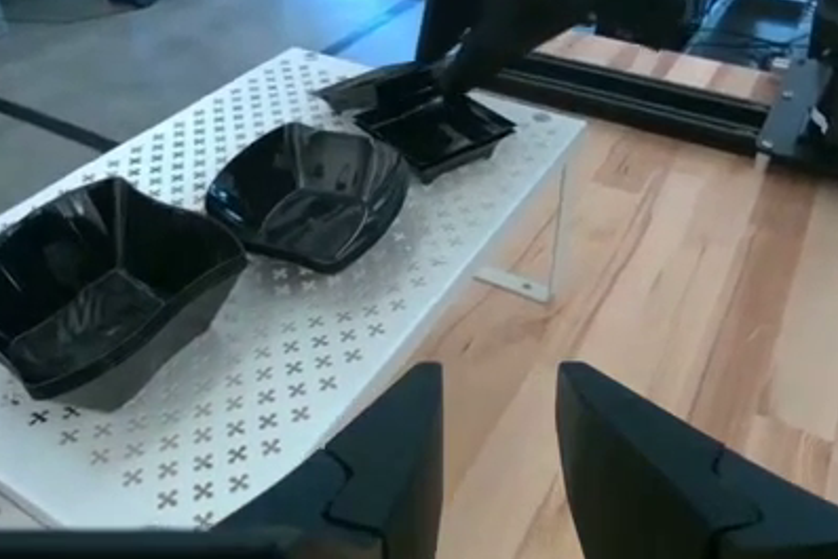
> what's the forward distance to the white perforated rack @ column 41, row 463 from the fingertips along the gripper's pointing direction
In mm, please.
95 mm
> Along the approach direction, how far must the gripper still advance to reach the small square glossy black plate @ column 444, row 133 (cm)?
25.6 cm
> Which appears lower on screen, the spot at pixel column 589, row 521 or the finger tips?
the spot at pixel column 589, row 521
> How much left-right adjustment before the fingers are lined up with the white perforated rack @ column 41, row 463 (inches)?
left 5.7 in
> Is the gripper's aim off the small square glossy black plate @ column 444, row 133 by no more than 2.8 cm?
yep
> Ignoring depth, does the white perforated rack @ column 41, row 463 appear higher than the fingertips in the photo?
nope
